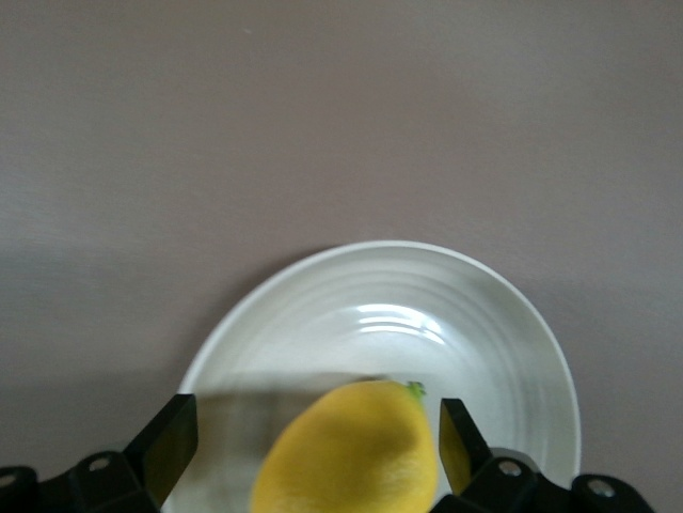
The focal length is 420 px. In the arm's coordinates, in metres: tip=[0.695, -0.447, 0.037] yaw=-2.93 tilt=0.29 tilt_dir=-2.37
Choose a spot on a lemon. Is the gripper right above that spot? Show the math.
Lemon: pixel (356, 454)
Going straight down, the gripper lands at: (318, 417)
Gap right in the image ~ 0.009 m
Gap up in the image ~ -0.007 m
Image right, in the arm's axes = (cos(yaw), sin(yaw)) = (cos(-2.93), sin(-2.93)) = (-0.978, -0.210)
Image up, in the arm's axes = (-sin(yaw), cos(yaw)) = (0.210, -0.978)
Move = gap right * image right + gap up * image up = 0.009 * (-0.978, -0.210) + (-0.007) * (0.210, -0.978) = (-0.010, 0.005) m
Target = tip + move = (0.695, -0.447) + (-0.010, 0.005) = (0.685, -0.442) m
Distance to move = sqrt((-0.010)**2 + 0.005**2) = 0.011 m
Lined up (within 0.02 m)? 0.011 < 0.02, so yes
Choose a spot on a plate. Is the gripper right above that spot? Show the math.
Plate: pixel (401, 310)
Going straight down, the gripper lands at: (318, 417)
Gap right in the image ~ 0.045 m
Gap up in the image ~ 0.040 m
Image right, in the arm's axes = (cos(yaw), sin(yaw)) = (cos(-2.93), sin(-2.93)) = (-0.978, -0.210)
Image up, in the arm's axes = (-sin(yaw), cos(yaw)) = (0.210, -0.978)
Move = gap right * image right + gap up * image up = 0.045 * (-0.978, -0.210) + 0.040 * (0.210, -0.978) = (-0.036, -0.049) m
Target = tip + move = (0.695, -0.447) + (-0.036, -0.049) = (0.659, -0.496) m
Distance to move = sqrt((-0.036)**2 + (-0.049)**2) = 0.061 m
Lined up (within 0.02 m)? 0.061 >= 0.02, so no
